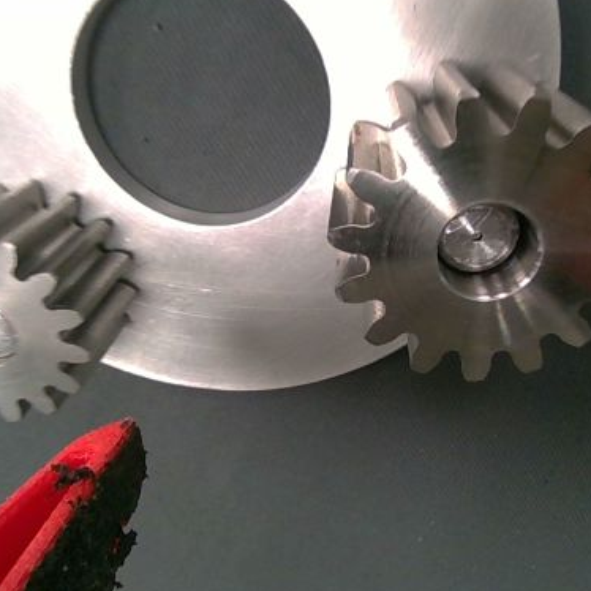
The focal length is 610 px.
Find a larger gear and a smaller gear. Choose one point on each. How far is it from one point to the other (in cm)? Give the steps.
Larger gear: pixel (471, 210), depth ≈ 9.7 cm
Smaller gear: pixel (2, 294), depth ≈ 10.5 cm
Gap in the image plane ≈ 8.2 cm
Depth gap = 10.5 − 9.7 = 0.8 cm
Distance = √(gap in the image plane² + depth gap²) = √(8.2² + 0.8²) = 8.2 cm
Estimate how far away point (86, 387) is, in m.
0.158
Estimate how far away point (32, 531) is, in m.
0.073
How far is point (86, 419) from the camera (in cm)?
16.2
